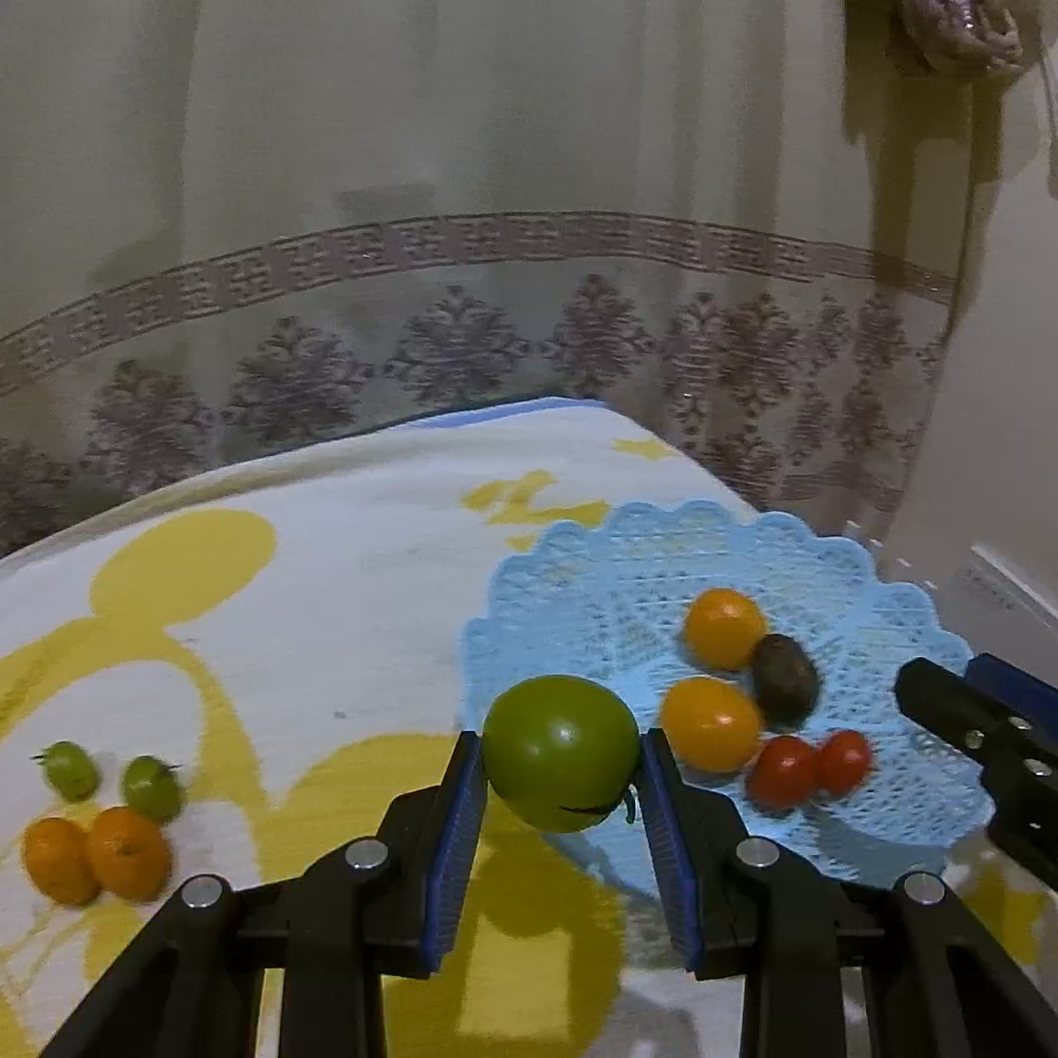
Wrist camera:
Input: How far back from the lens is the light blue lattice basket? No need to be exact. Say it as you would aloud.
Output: eleven inches
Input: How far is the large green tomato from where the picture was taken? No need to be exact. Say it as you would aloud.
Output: four inches
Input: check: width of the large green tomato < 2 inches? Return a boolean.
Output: true
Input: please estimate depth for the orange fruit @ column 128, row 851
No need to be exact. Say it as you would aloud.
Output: six inches
